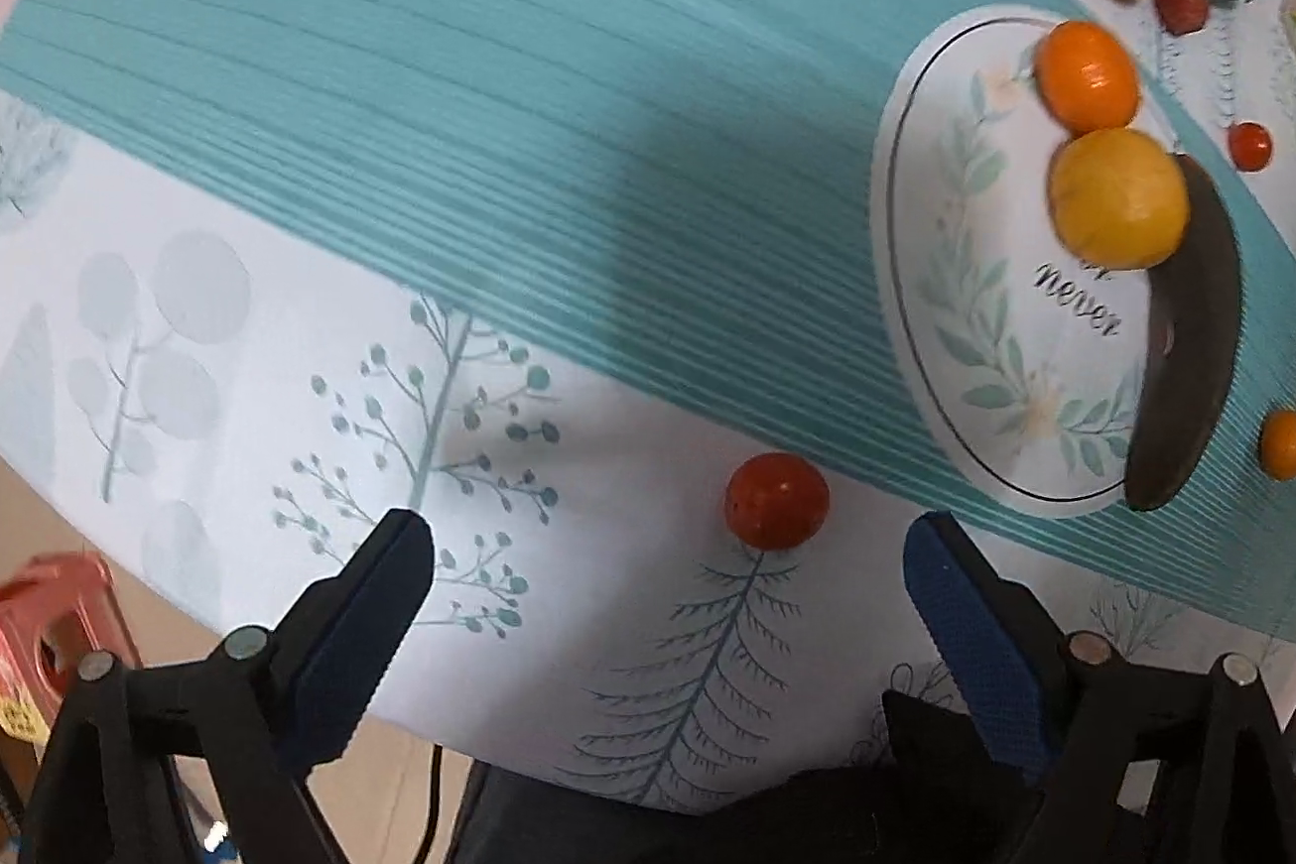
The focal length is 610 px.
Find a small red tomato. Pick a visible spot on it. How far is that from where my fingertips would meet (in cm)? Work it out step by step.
Where the fingertips would meet: pixel (660, 509), depth: about 13.1 cm
Small red tomato: pixel (777, 501), depth: about 15.8 cm
Ahead = object depth - fingertip depth = 15.8 - 13.1 = 2.7 cm
Right of the fingertips: about 3.1 cm
Down from the fingertips: about 0.6 cm
Total distance = sqrt(ahead^2 + right^2 + down^2) = sqrt(2.7^2 + 3.1^2 + 0.6^2) = 4.2 cm
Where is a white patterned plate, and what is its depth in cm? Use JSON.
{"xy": [952, 312], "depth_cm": 18.5}
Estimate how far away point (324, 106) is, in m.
0.156
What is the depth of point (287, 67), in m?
0.153
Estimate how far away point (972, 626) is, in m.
0.080
